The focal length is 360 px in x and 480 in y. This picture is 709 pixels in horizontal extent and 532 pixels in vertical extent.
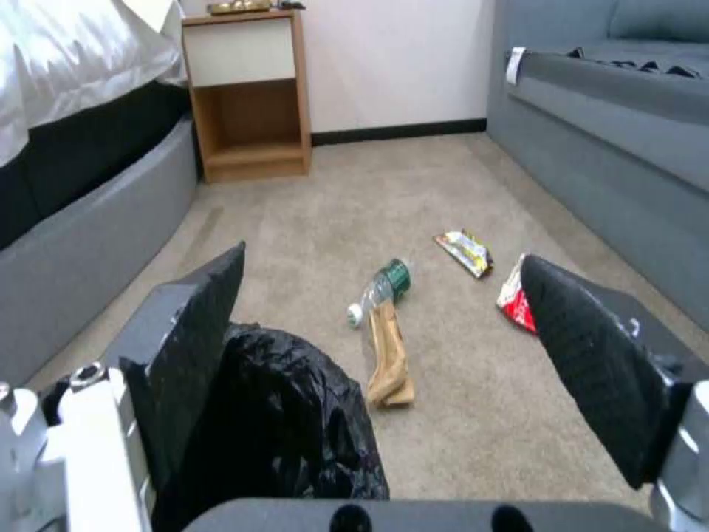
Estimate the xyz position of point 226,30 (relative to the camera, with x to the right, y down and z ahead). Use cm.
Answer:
(-43.6, -59.4, 122.0)

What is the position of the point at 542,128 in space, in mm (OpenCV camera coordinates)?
(607, -327, 1159)

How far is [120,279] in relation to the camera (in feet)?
2.860

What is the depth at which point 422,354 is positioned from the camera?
679 mm

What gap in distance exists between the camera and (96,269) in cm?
80.1

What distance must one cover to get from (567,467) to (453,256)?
477mm

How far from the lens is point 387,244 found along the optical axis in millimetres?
981

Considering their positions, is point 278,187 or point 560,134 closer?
point 560,134

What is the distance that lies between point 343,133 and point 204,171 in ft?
2.093

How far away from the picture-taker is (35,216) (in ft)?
2.275

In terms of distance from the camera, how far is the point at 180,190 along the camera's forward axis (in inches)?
45.50

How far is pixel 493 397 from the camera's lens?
59.8 centimetres

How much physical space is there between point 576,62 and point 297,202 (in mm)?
868

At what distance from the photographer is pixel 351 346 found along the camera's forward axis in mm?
705

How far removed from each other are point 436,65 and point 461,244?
0.929 metres

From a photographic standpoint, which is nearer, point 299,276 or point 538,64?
point 299,276
